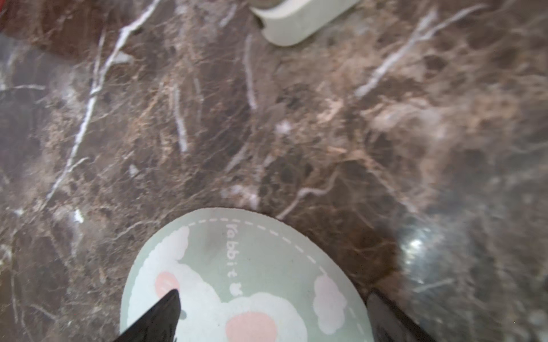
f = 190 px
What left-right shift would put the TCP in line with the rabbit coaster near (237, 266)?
Left by 0.8in.
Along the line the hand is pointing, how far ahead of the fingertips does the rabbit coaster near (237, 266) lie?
0.5in.
